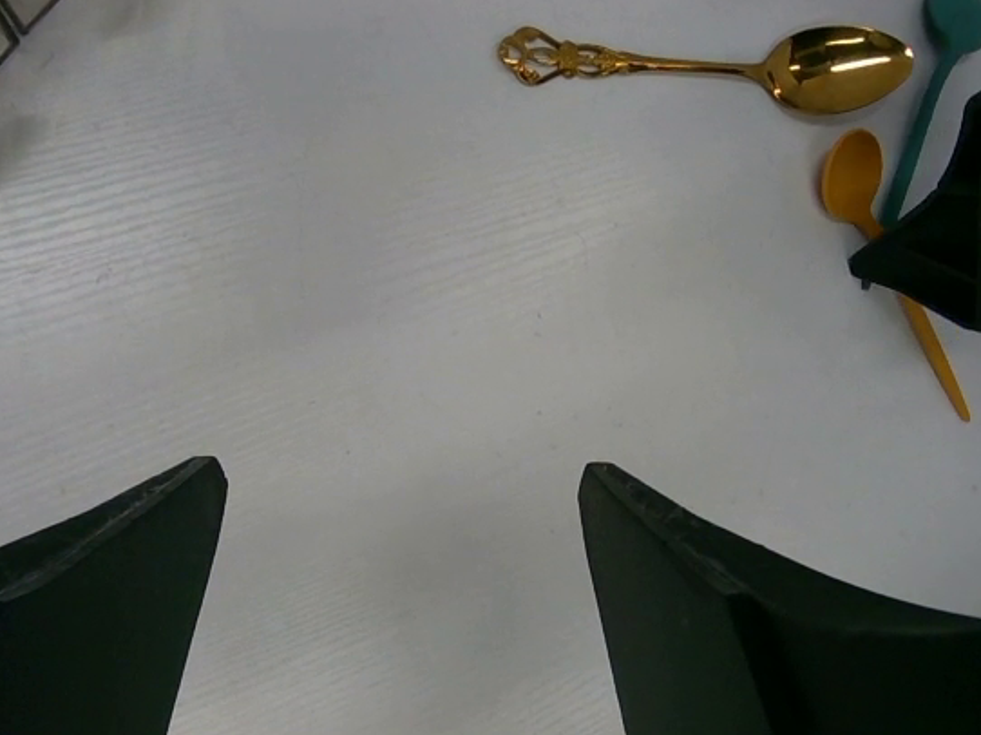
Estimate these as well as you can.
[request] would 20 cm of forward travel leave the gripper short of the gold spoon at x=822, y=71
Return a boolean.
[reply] true
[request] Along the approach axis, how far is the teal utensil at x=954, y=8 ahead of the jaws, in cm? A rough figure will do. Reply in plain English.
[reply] 31 cm more.
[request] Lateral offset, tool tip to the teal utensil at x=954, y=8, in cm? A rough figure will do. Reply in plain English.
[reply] Just about 28 cm right.
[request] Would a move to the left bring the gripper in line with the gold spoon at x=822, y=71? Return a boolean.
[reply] false
